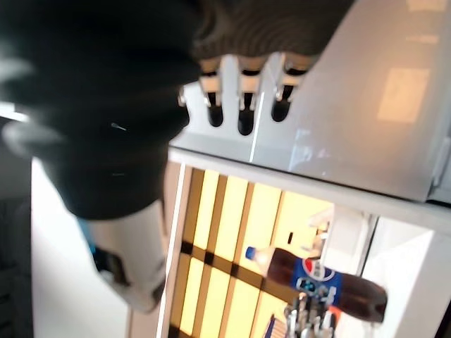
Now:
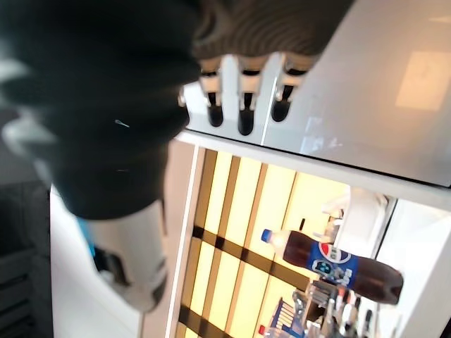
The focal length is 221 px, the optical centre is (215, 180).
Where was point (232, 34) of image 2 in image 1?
on the gripper
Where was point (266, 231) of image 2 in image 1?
[250, 248]
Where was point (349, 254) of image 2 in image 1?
[333, 271]
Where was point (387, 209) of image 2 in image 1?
[370, 224]
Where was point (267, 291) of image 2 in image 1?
[258, 308]
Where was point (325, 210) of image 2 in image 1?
[312, 223]
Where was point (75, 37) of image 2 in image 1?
on the gripper
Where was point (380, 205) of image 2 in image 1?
[364, 218]
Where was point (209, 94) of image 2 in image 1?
on the gripper
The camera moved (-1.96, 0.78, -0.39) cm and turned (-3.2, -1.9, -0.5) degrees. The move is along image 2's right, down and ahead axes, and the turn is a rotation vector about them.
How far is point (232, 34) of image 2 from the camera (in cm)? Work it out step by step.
In image 1: it moves with the camera, so can't triangulate
Depth by eye ≈ 7.0 cm
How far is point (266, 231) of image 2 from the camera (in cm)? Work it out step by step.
In image 1: (250, 248)
Lens distortion: small
Without the rotation = (250, 248) rotated by (3.2, 1.9, 0.5) degrees = (256, 235)
Disparity in x = 256 - 266 = -10 px
Pixels from centre = 256 - 215 = 41 px
Depth = (focal length · move right - pixels from centre · move ahead) / disparity = (221 · (-1.96) - 41 · (-0.39)) / (-10) = (-433.16 - (-15.99)) / (-10) = -417.17 / (-10) = 41.7 cm
